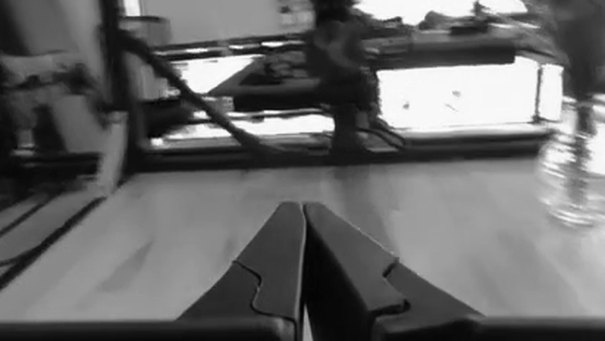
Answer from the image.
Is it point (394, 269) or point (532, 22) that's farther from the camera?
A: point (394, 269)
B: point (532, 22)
B
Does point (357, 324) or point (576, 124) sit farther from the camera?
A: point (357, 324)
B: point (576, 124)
B
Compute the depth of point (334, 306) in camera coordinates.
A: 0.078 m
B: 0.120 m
A
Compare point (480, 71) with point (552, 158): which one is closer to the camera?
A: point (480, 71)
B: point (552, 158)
B
